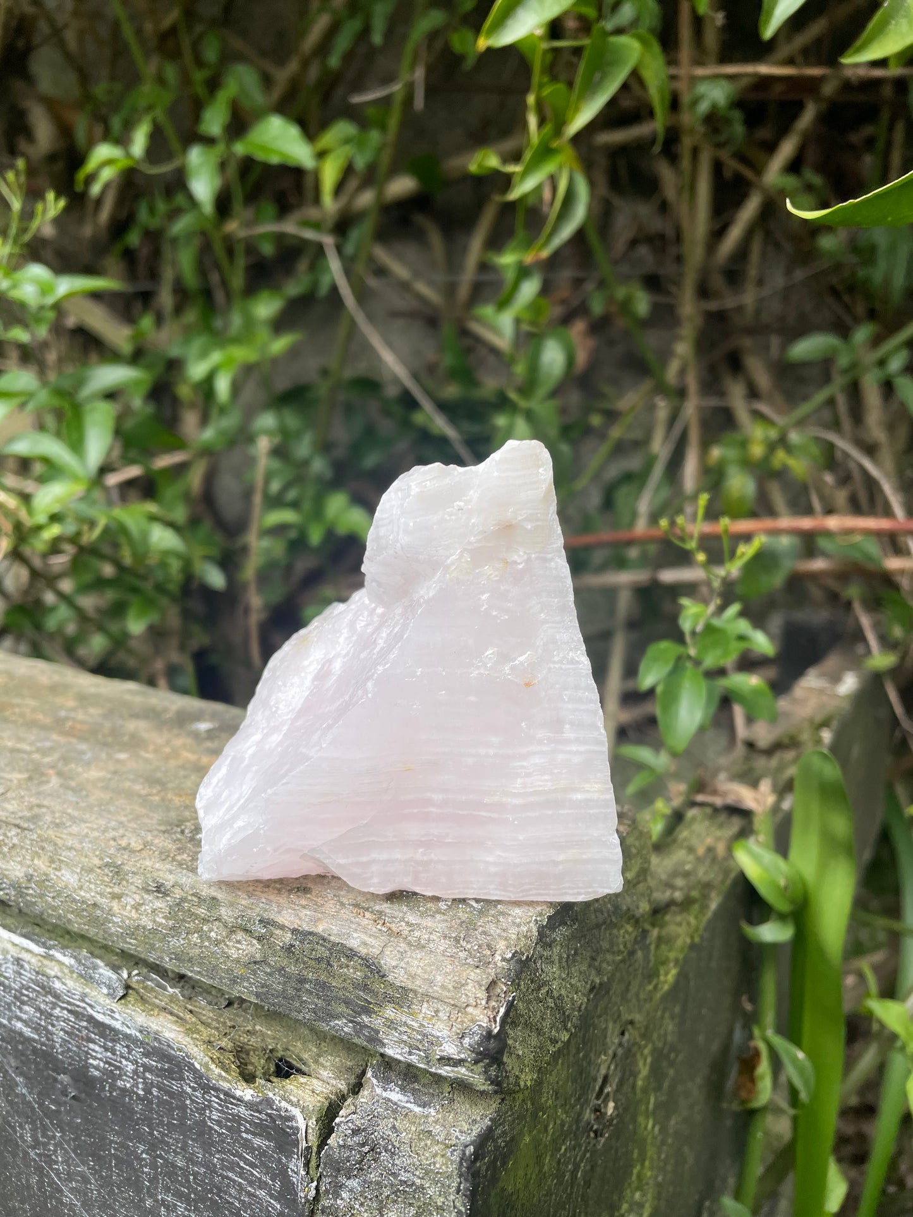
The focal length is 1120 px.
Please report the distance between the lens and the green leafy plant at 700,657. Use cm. 28.7 cm
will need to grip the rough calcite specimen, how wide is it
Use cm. 9.0 cm
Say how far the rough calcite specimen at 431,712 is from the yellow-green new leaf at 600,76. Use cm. 18.3 cm
